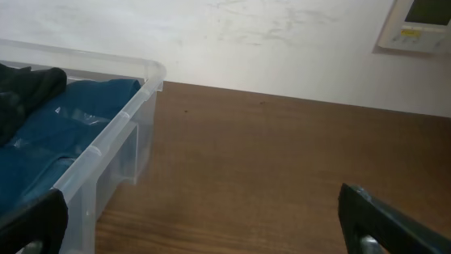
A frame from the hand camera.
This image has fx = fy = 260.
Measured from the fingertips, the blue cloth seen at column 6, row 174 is one hundred eighty-three millimetres away.
